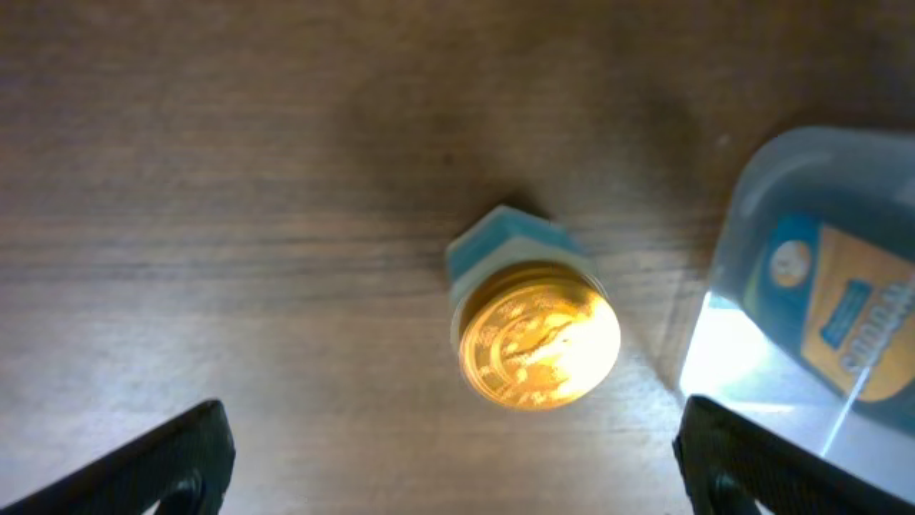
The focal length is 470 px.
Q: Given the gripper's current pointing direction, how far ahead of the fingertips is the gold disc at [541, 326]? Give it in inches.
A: approximately 0.8 in
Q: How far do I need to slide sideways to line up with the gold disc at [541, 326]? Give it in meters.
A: right: 0.020 m
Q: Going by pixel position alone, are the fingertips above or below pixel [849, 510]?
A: above
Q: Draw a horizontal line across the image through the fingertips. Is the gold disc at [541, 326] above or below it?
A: above
